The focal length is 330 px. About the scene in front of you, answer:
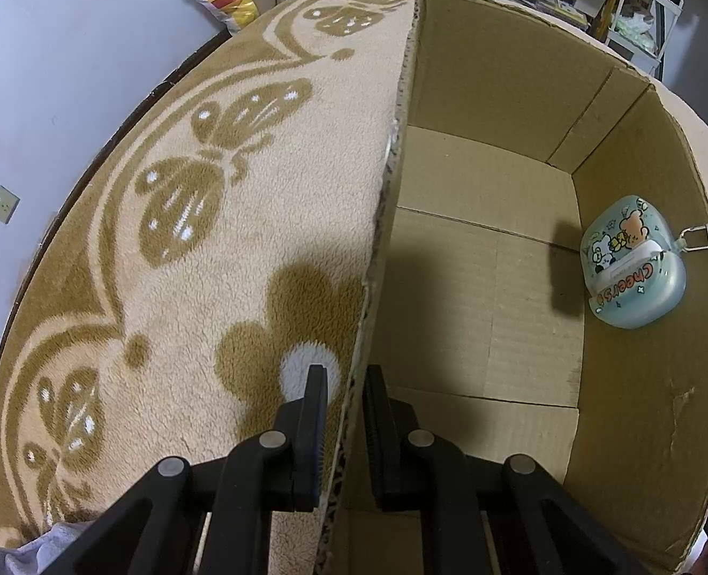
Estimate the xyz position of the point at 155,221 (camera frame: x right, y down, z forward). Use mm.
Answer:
(-152, -51, 217)

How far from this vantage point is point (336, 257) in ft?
0.63

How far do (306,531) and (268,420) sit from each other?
6.8 centimetres

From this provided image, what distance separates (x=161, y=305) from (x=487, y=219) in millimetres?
215

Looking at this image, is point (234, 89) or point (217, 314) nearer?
point (217, 314)

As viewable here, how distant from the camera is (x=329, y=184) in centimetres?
20.9

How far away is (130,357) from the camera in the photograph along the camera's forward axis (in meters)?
0.18

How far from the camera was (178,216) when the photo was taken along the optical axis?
21.6cm

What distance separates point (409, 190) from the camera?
0.19 m

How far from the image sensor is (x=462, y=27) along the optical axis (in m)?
0.12

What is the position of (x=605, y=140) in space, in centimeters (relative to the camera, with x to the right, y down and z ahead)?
(16.2, -9.5, 15.0)

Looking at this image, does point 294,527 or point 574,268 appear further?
point 574,268

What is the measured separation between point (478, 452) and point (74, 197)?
114.4 centimetres

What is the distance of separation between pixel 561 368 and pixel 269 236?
0.19m

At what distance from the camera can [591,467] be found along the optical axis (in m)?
0.12

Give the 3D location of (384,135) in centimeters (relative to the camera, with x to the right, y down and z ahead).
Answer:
(2.3, -10.9, 21.9)

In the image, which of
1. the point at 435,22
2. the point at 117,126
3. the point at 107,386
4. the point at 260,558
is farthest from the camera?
the point at 117,126

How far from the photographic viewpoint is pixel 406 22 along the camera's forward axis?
0.27 m

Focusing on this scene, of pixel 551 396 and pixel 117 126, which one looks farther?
pixel 117 126

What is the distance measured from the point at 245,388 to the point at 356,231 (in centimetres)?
11.2

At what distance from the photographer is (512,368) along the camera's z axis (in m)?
0.16

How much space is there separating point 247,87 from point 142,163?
120 mm

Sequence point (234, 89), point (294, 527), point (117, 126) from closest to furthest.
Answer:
point (294, 527) < point (234, 89) < point (117, 126)
